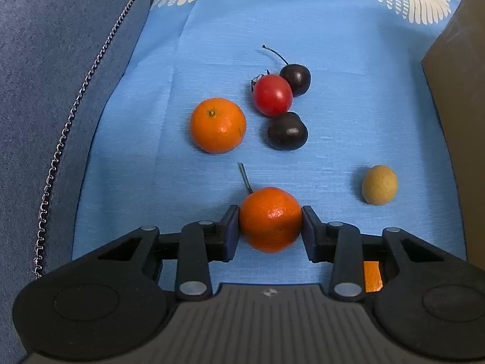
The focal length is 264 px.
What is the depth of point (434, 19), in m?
0.294
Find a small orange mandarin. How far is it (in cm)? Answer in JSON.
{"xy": [270, 218], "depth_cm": 13.0}
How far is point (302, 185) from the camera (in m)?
0.184
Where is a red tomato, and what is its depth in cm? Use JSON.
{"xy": [272, 95], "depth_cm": 18.8}
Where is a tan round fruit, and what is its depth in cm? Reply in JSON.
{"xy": [379, 184], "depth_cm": 17.1}
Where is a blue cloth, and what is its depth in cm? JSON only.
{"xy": [209, 35], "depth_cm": 23.1}
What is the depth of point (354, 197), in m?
0.183
